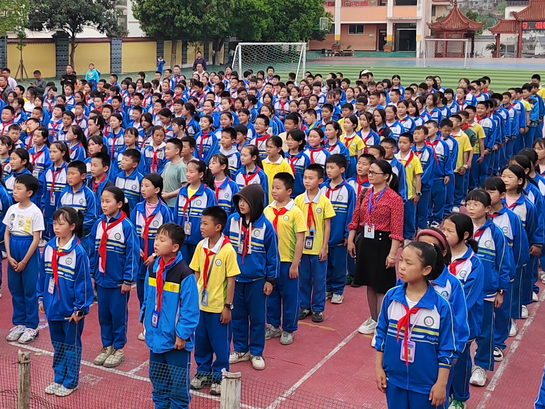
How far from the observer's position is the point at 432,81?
1669 centimetres

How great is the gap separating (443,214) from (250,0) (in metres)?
28.9

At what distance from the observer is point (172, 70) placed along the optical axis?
20.5 m

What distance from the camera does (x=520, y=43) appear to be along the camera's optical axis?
5793 cm

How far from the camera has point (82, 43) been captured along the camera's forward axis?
110 ft

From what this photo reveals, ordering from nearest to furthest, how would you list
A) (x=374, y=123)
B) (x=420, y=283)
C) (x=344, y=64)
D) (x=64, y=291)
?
(x=420, y=283)
(x=64, y=291)
(x=374, y=123)
(x=344, y=64)

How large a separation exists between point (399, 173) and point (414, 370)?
5049 millimetres

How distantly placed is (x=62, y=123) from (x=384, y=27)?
159ft

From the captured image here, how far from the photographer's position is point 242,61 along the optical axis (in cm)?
3560

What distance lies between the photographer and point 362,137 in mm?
11000

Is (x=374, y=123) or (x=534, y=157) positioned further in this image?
(x=374, y=123)

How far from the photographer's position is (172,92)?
1625 cm

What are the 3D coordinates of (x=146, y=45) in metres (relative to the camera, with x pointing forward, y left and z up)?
(38.65, 6.70, 8.57)

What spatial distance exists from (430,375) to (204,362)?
78.0 inches

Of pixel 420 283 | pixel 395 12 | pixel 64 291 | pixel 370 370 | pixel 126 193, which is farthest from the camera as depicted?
pixel 395 12

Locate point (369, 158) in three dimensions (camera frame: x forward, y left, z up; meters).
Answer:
(7.49, -0.92, 0.46)

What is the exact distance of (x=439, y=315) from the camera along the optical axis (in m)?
4.70

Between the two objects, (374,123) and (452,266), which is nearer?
(452,266)

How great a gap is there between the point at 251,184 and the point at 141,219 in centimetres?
115

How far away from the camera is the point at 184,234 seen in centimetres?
585

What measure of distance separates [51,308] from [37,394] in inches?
28.7

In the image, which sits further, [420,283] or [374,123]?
[374,123]

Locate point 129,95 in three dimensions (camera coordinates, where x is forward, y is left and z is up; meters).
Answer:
(15.54, 3.06, 2.34)
